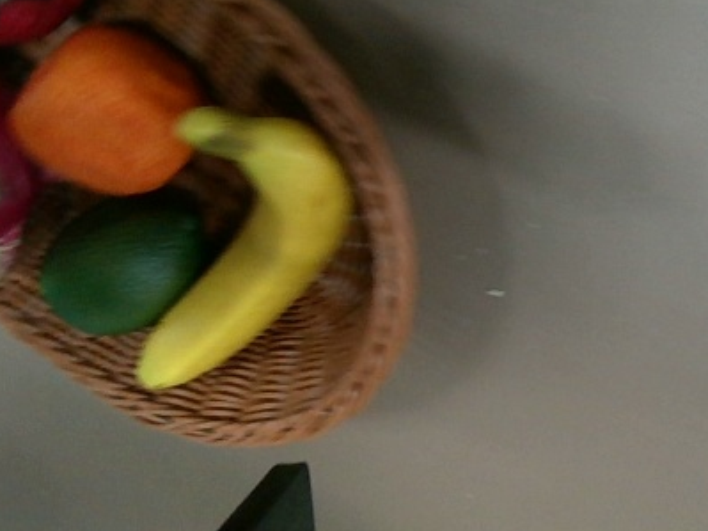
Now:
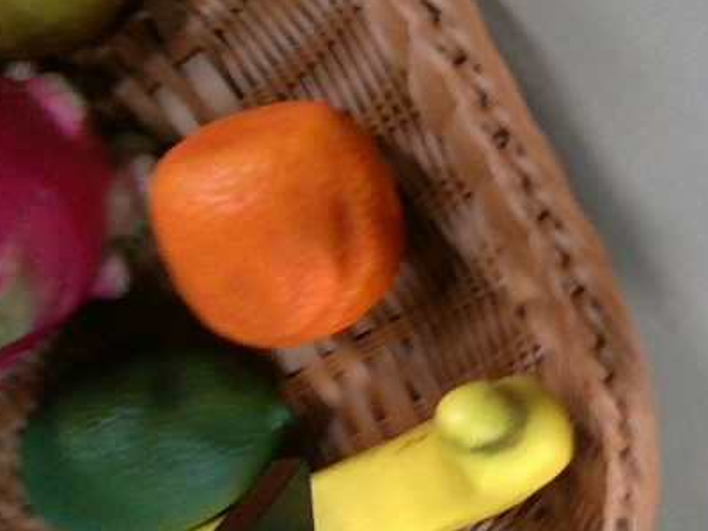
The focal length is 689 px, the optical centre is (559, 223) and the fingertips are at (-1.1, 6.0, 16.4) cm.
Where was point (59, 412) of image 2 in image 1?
[56, 252]
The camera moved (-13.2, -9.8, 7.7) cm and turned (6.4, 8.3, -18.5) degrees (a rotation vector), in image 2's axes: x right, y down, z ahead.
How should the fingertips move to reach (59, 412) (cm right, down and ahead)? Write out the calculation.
In image 1: (56, 252)
Lens distortion: small
Corrected for the turn = (56, 252) rotated by (-6.4, -8.3, 18.5) degrees = (-106, 137)
Shift in y = 137 − 412 = -275 px
Pixels from centre = 137 − 223 = -86 px
Depth = (focal length × move down − pixels from centre × move ahead) ÷ shift = (689 × (-9.8) − (-86) × 7.7) ÷ (-275) = (-6752.2 − (-662.2)) ÷ (-275) = -6090 ÷ (-275) = 22.1 cm
Right of the camera ≈ -16.3 cm
Down from the camera ≈ 6.2 cm
Offset = (right, down, depth) − fingertips = (-16.3, 6.2, 22.1) − (-1.1, 6.0, 16.4) = (-15.2, 0.2, 5.7) cm
Between the fingers? no
